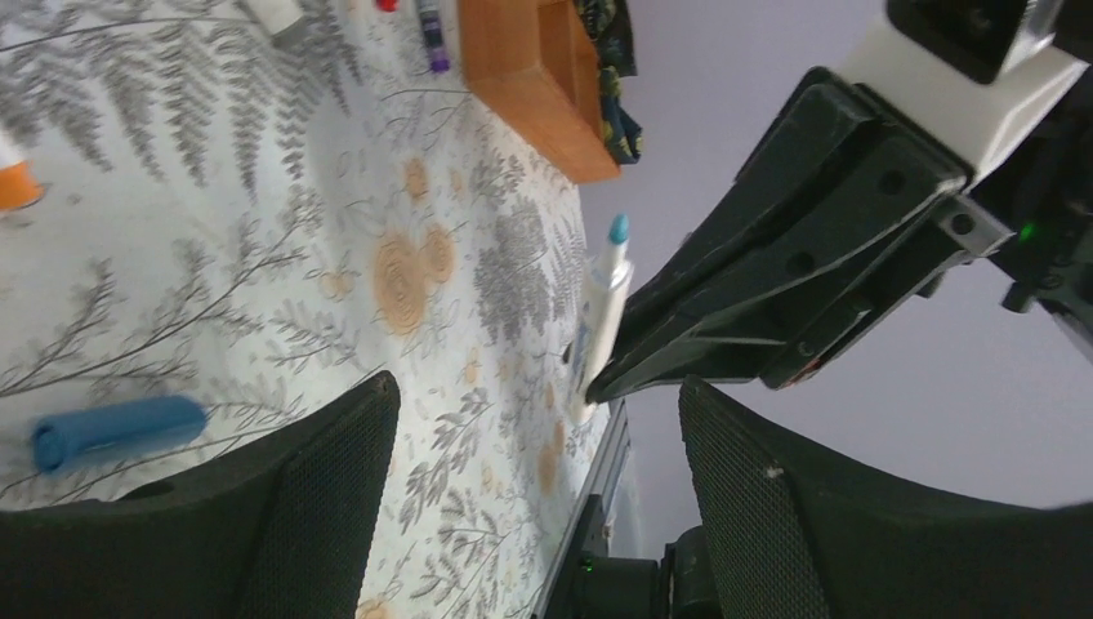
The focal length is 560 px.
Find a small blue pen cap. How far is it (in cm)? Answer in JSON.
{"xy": [89, 437], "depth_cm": 11.3}
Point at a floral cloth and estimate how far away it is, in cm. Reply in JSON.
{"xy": [302, 228], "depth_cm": 18.9}
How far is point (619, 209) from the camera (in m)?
0.646
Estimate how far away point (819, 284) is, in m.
0.189
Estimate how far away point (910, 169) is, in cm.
15.6
